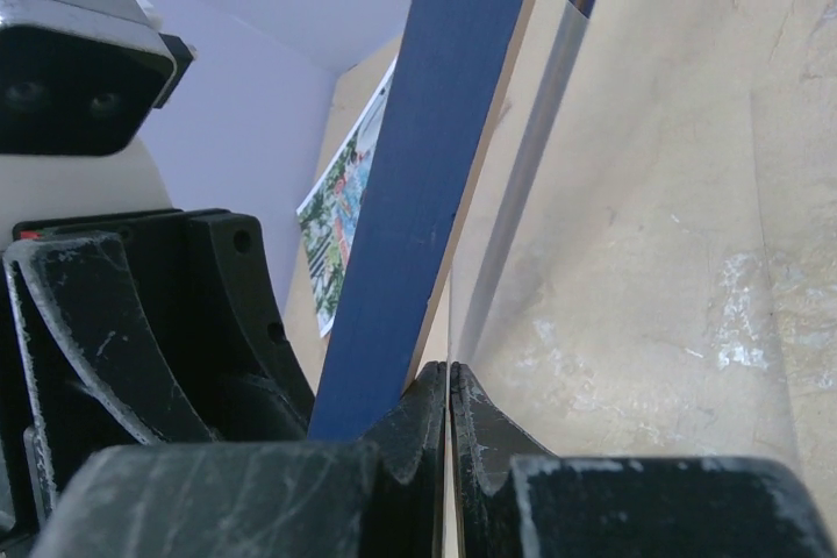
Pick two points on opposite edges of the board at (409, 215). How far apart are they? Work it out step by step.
Physical size ~ 2.1 cm
Edge pixels: (364, 202), (459, 230)
Apparent size = sqrt((459 - 364)**2 + (230 - 202)**2) = 99 px
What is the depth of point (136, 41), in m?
0.125
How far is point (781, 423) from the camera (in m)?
0.287
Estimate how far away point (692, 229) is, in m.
0.355
